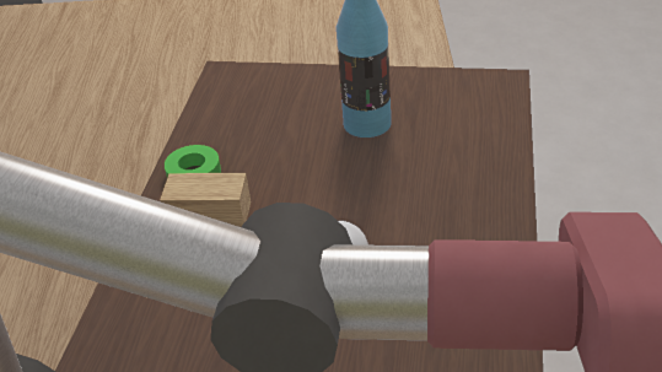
Find the depth of the block seen at (210,195). In m, please.
Approximately 0.94 m
Work out how far the spot at (38,27) is from the camera's viewpoint. In m, please.
Approximately 1.34 m
What's the depth to the spot at (568,364)? In m, please.
Approximately 1.58 m
